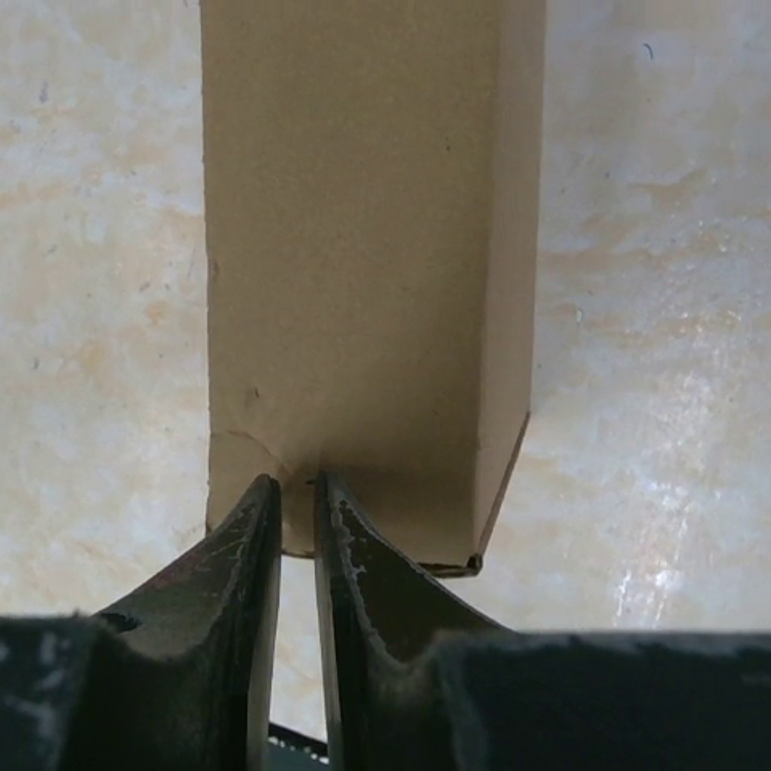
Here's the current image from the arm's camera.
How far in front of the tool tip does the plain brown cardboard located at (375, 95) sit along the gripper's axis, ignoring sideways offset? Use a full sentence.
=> The forward offset of the plain brown cardboard located at (375, 95) from the gripper's fingertips along the tool axis is 5.4 cm.
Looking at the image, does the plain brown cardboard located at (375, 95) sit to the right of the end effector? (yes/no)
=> yes
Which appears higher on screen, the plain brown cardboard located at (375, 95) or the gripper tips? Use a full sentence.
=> In the picture, the plain brown cardboard located at (375, 95) appears higher than the gripper tips.
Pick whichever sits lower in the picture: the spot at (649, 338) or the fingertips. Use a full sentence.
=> In the picture, the fingertips appear lower than the spot at (649, 338).
